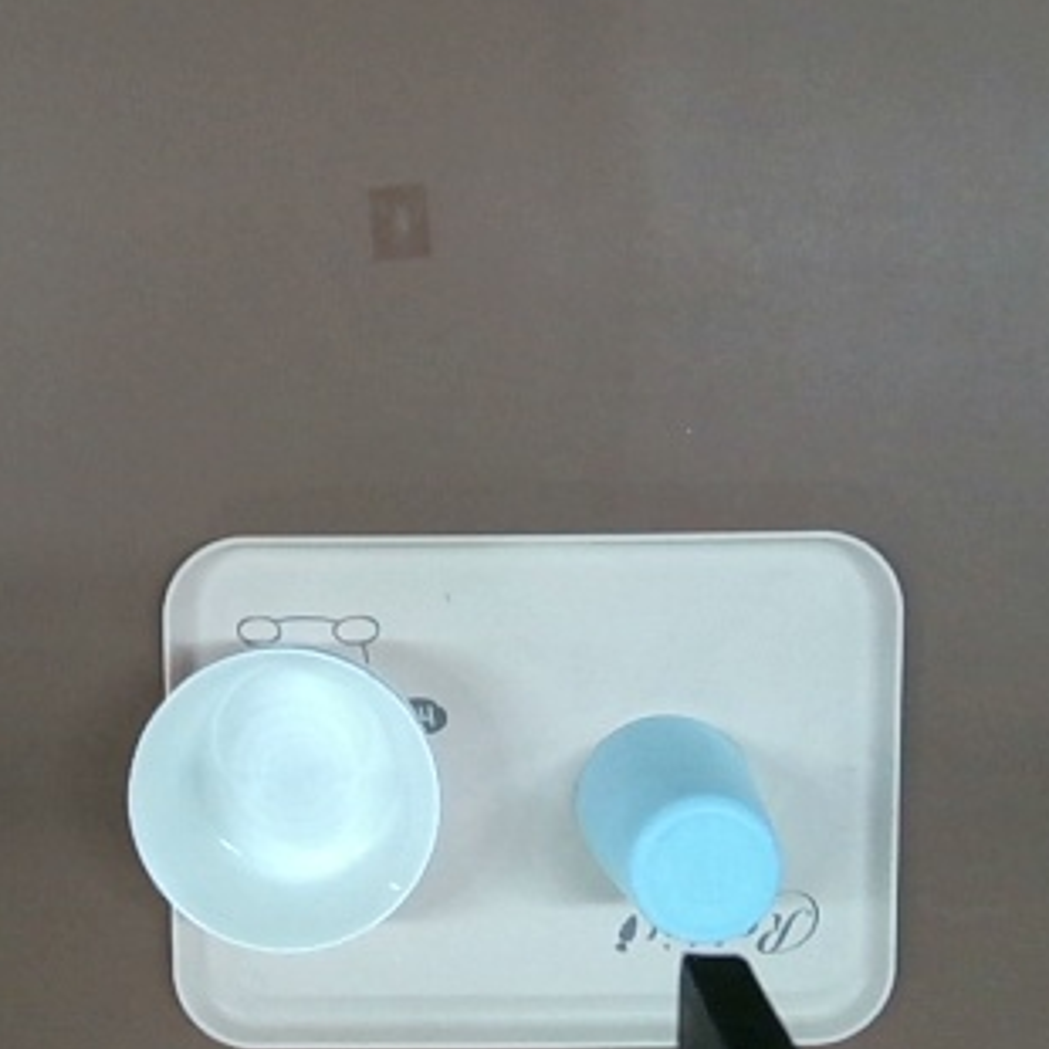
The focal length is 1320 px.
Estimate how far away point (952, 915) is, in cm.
56.0
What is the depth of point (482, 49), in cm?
53.4
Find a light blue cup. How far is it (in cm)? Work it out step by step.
Position in the image: (675, 813)
Opposite edges: (604, 864), (759, 796)
Span in pixels = sqrt((759 - 604)**2 + (864 - 796)**2) = 169 px
Physical span ~ 6.3 cm
Depth = focal length * physical span / span in pixels = 1320 * 6.3 / 169 = 49.2 cm
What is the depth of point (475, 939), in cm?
56.3
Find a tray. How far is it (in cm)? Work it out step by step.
Position in the image: (522, 644)
Opposite edges: (531, 539), (537, 1047)
Span in pixels = sqrt((537 - 531)**2 + (1047 - 539)**2) = 508 px
Physical span ~ 22.1 cm
Depth = focal length * physical span / span in pixels = 1320 * 22.1 / 508 = 57.4 cm
